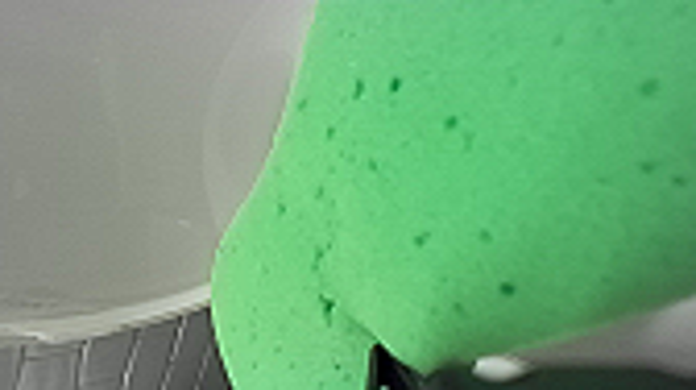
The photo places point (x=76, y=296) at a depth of 10.8 inches.
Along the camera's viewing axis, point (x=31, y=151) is 9.5 inches out.
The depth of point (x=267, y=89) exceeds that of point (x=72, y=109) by 2.9 inches.
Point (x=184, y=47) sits 10.9 inches from the camera.
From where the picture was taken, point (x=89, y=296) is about 11.0 inches away.
